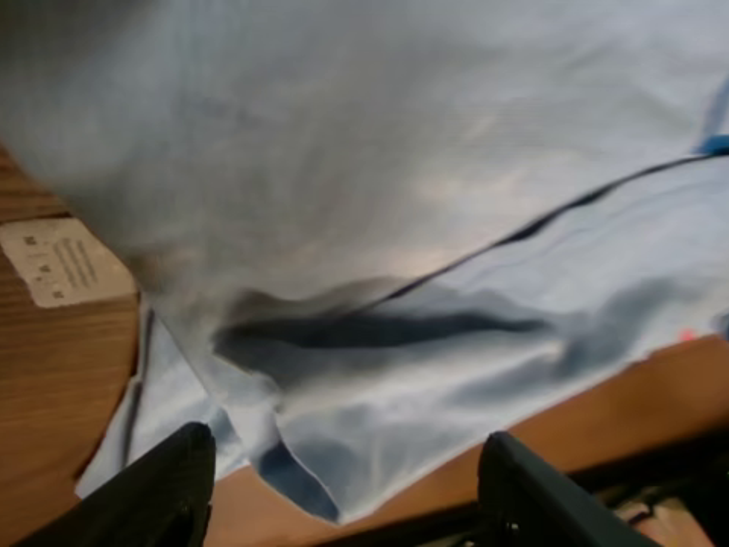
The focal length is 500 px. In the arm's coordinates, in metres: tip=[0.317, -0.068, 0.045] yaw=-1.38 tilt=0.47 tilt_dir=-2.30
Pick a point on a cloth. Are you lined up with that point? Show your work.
Cloth: at (296, 146)
Going straight down, the gripper lands at: (289, 262)
Error right in the picture: about 0.005 m
Error up in the picture: about 0.033 m
Picture right, in the arm's axes = (cos(yaw), sin(yaw)) = (cos(-1.38), sin(-1.38)) = (0.190, -0.982)
Picture up, in the arm's axes = (-sin(yaw), cos(yaw)) = (0.982, 0.190)
Move = error right * picture right + error up * picture up = 0.005 * (0.190, -0.982) + 0.033 * (0.982, 0.190) = (0.033, 0.001) m
Target = tip + move = (0.317, -0.068) + (0.033, 0.001) = (0.350, -0.067) m
Length of the move = sqrt(0.033^2 + 0.001^2) = 0.033 m
Lined up (within 0.02 m)? 0.033 >= 0.02, so no
